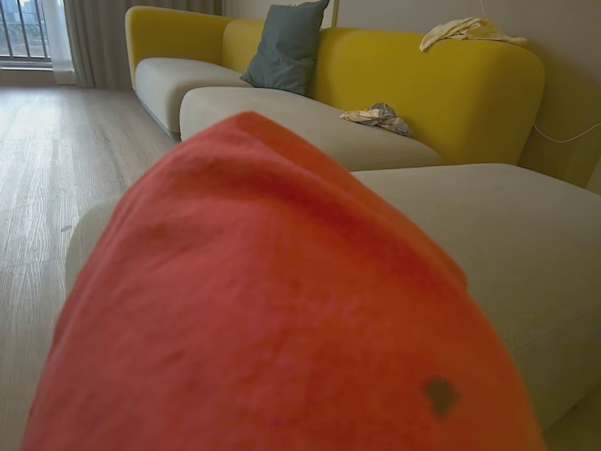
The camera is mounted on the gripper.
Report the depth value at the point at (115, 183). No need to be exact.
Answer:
1.46 m or so.
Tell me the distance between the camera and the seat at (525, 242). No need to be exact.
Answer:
Estimated at 0.51 m.
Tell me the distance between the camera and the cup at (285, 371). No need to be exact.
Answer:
I don't see any cup in this image.
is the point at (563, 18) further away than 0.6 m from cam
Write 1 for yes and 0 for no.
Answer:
1
